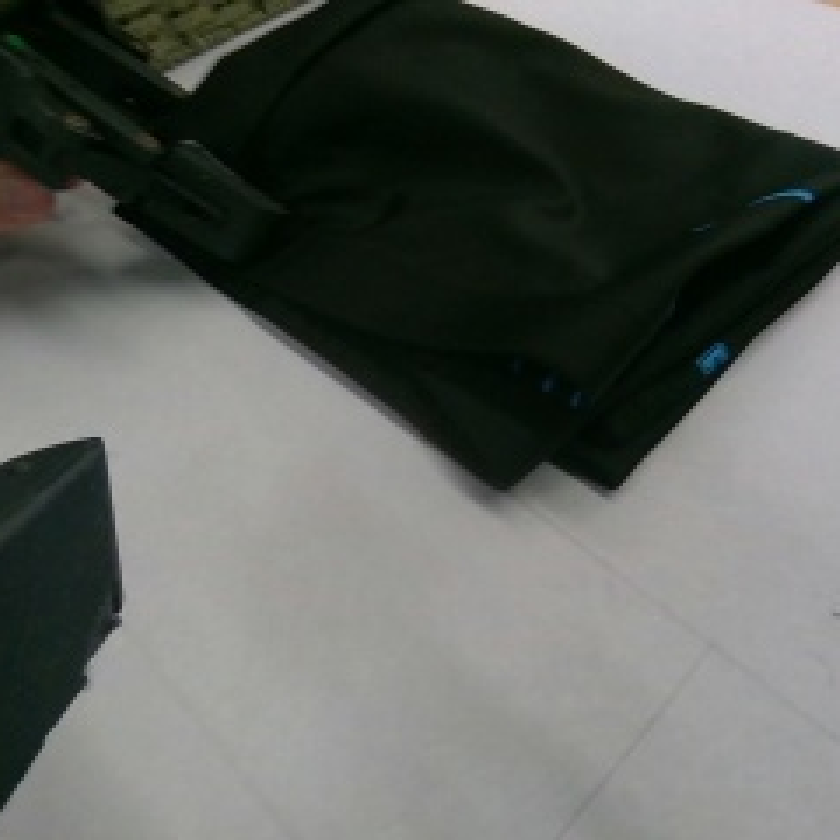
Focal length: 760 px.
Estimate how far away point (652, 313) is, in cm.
18.5
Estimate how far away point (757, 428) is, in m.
0.209
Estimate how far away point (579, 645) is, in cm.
17.5
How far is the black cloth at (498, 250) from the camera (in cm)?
24.1
